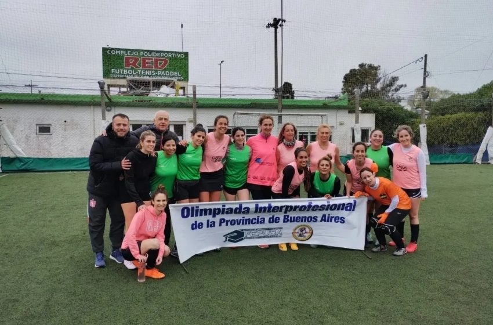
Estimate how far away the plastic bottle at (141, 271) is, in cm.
310.4
